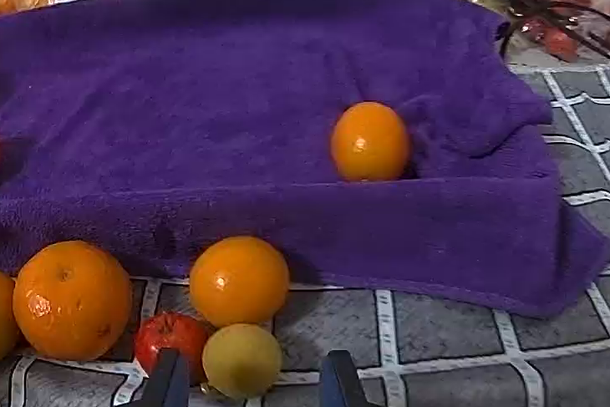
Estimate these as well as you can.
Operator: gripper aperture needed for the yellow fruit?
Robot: 0.024m
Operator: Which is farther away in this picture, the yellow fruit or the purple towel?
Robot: the purple towel
